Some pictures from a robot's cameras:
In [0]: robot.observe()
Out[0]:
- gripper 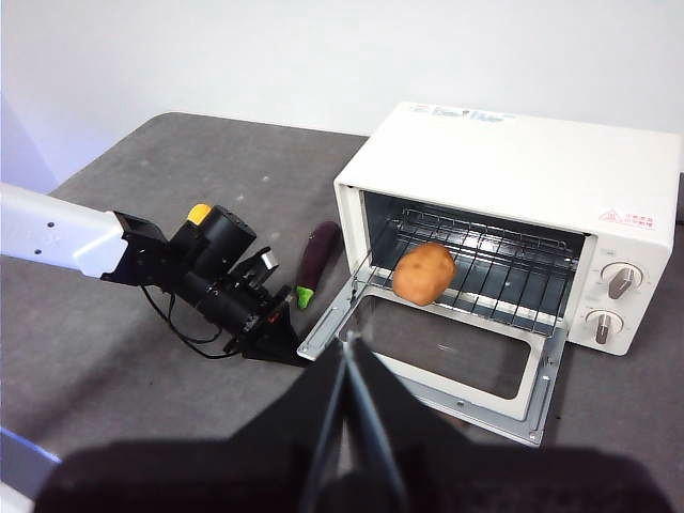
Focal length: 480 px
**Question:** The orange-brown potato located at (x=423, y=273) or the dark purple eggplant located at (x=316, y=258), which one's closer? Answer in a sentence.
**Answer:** The orange-brown potato is closer.

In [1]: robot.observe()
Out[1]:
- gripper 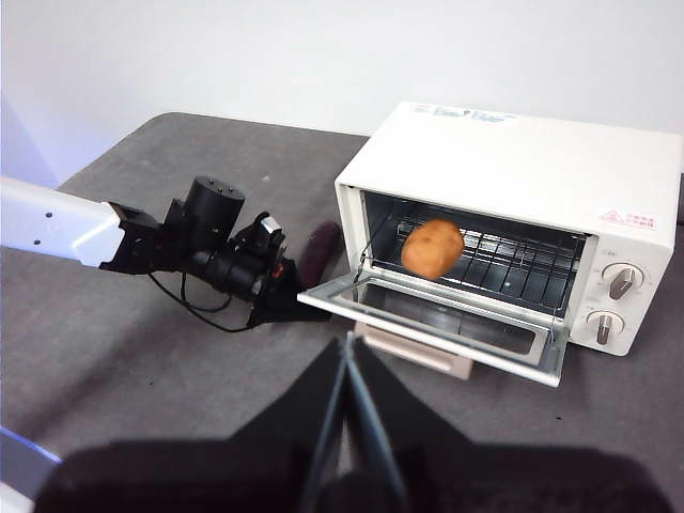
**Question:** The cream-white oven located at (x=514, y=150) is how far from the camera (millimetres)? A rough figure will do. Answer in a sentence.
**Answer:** It's about 586 millimetres away.

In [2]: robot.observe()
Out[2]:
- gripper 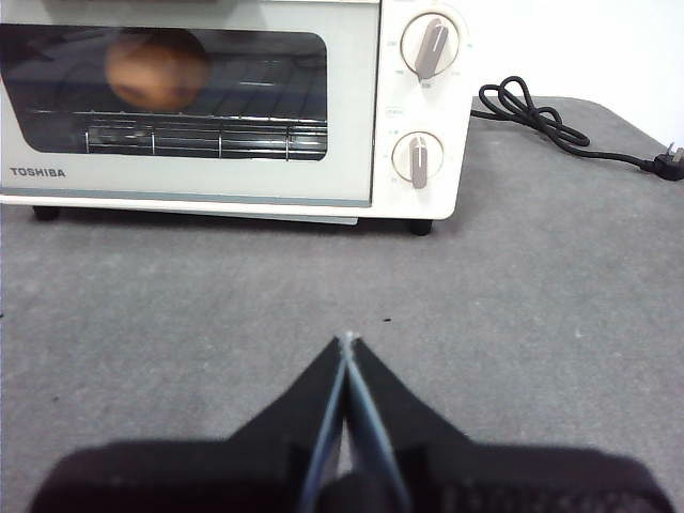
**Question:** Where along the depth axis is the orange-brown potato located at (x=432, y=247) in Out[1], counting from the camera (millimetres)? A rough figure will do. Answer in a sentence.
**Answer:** Its depth is about 569 millimetres.

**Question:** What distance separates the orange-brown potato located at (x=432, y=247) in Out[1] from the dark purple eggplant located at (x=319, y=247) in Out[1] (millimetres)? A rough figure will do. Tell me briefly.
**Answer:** 228 millimetres or so.

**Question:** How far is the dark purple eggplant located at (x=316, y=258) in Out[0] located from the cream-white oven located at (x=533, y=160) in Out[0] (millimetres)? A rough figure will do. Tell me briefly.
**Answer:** Close to 335 millimetres.

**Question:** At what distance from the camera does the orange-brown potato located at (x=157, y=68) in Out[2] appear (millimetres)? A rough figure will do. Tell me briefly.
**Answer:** Maybe 326 millimetres.

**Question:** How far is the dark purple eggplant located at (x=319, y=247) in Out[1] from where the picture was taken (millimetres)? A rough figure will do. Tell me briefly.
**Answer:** 745 millimetres from the camera.

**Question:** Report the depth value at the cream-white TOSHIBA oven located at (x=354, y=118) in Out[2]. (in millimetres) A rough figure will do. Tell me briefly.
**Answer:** Roughly 338 millimetres from the viewpoint.

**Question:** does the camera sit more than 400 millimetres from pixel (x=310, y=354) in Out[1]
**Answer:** Yes

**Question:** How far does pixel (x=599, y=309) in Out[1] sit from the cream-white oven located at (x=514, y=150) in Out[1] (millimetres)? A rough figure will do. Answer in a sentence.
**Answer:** The distance is about 208 millimetres.

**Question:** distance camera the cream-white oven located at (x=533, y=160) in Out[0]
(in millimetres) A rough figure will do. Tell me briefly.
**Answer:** Close to 567 millimetres.

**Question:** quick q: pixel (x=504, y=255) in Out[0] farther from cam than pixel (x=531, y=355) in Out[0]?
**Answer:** Yes

